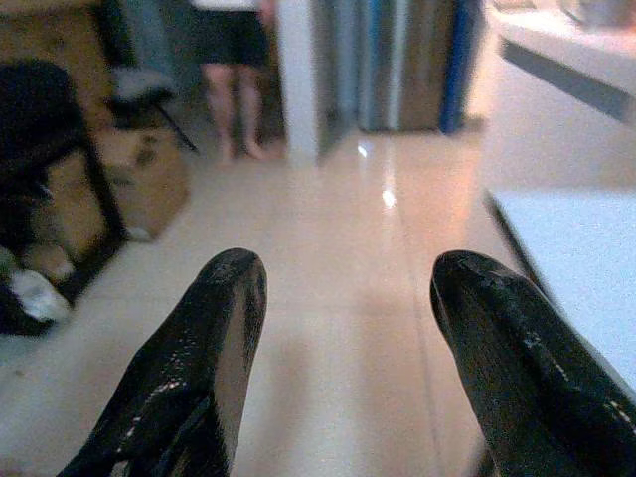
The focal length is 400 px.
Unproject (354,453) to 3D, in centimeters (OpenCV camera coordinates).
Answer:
(7.3, 44.7, 81.9)

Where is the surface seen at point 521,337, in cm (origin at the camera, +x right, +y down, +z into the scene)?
(3.2, 1.7, 6.4)

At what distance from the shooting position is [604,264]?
266mm

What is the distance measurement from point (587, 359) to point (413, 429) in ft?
2.943

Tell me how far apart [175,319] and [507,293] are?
5.8cm

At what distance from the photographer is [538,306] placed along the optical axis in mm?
68

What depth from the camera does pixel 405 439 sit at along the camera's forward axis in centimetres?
83.4

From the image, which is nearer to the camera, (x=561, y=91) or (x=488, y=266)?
(x=488, y=266)

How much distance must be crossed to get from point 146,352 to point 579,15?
0.799 meters

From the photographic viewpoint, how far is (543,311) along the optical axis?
2.64 inches

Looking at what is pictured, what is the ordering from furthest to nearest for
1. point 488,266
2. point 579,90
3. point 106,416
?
point 579,90, point 488,266, point 106,416

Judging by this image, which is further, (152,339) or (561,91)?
(561,91)

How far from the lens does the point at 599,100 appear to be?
1.602 ft

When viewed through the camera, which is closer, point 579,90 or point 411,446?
point 579,90

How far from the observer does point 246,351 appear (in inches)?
3.38

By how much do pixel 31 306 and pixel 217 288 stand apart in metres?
1.253

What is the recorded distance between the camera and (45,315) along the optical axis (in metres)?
1.092

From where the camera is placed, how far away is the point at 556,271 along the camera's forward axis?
0.860 ft

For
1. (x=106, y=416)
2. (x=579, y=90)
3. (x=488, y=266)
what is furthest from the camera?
(x=579, y=90)

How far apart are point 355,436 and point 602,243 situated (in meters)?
0.711

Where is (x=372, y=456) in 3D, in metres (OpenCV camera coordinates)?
(0.109, 0.450, 0.813)

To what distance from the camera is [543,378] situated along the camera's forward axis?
59 millimetres
